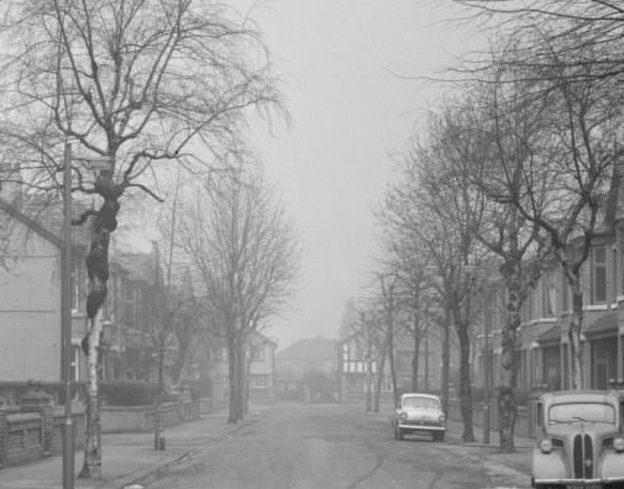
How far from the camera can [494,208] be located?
46.8 m

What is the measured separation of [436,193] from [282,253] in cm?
3576

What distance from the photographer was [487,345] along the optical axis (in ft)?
173

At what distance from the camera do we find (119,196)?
32.6m

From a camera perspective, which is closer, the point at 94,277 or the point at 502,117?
the point at 502,117

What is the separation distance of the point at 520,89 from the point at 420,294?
4494 centimetres

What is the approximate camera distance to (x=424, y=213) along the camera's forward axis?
5082 centimetres

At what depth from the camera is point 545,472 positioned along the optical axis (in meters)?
22.8

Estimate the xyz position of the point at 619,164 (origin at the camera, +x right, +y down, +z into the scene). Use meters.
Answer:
(7.25, -1.87, 35.30)

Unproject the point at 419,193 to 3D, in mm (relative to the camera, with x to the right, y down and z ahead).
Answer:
(3590, -1705, 49963)

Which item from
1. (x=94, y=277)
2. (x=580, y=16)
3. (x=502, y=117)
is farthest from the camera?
(x=94, y=277)

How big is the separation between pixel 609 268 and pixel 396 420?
1174cm

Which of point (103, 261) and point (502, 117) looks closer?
point (502, 117)

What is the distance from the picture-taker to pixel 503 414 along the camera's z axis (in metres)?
42.8

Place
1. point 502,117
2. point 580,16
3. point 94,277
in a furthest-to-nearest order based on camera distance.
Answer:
point 94,277, point 502,117, point 580,16

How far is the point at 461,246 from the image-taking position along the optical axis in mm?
47378

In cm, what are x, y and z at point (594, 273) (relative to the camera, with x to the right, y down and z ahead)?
(1132, 117, 5977)

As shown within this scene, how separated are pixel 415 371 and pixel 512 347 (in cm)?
3489

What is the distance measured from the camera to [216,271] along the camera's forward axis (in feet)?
240

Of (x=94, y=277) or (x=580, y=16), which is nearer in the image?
(x=580, y=16)

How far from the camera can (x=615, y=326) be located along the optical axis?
55393mm

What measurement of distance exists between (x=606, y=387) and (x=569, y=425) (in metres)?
35.0

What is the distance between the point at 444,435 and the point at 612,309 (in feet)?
33.4
